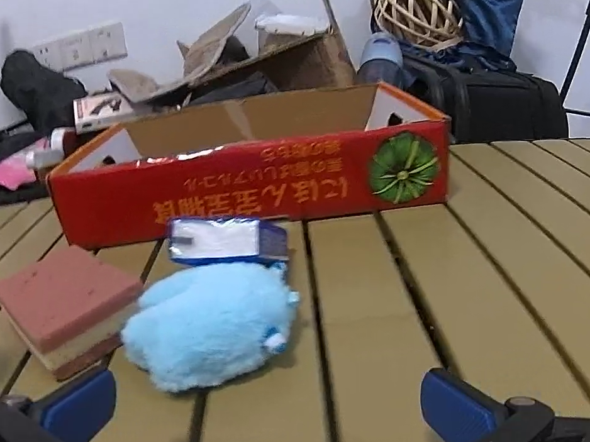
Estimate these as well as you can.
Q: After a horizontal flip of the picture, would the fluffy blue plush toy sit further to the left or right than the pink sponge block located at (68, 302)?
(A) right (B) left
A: B
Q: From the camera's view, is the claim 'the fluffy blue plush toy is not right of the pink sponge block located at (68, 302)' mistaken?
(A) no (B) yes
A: B
